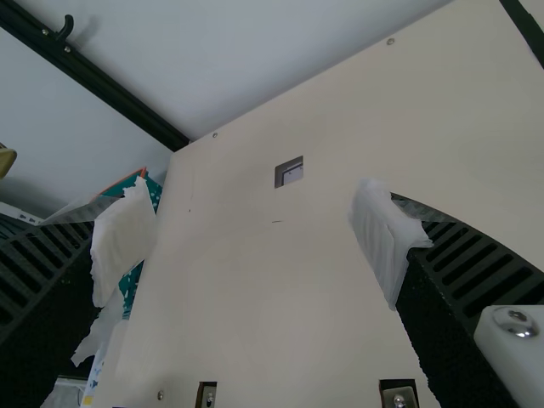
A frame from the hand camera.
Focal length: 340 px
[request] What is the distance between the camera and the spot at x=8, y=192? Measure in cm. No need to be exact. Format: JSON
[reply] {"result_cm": 119}
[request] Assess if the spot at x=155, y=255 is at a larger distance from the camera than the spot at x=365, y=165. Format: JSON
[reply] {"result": true}
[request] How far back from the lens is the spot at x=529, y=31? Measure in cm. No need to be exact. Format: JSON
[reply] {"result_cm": 45}
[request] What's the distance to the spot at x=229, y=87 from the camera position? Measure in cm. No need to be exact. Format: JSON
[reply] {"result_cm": 78}
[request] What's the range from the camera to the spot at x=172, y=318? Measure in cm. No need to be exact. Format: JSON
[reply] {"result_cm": 62}
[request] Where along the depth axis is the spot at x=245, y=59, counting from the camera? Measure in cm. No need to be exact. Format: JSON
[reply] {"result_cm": 72}
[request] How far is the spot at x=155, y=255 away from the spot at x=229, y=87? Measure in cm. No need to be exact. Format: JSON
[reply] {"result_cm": 42}
